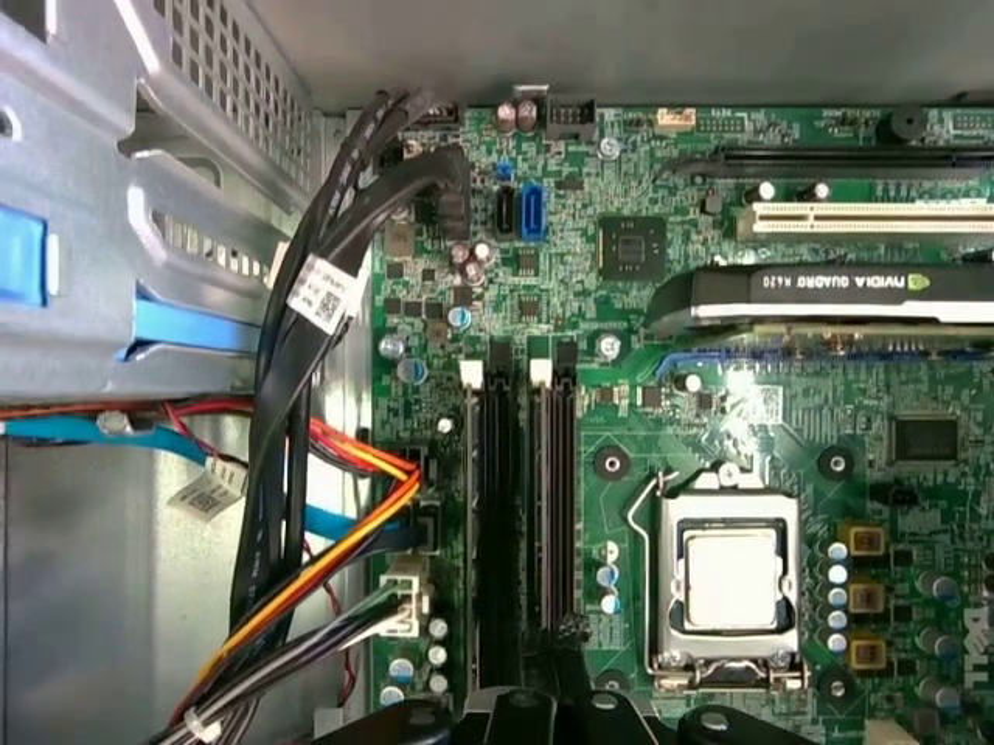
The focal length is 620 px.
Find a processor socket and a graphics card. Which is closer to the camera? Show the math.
Processor socket: at (730, 581), depth ≈ 19.7 cm
Graphics card: at (823, 294), depth ≈ 13.4 cm
Compare the depths: 13.4 < 19.7
Closer to the camera: graphics card
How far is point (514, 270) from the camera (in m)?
0.20
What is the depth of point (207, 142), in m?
0.13
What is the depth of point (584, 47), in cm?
17.4
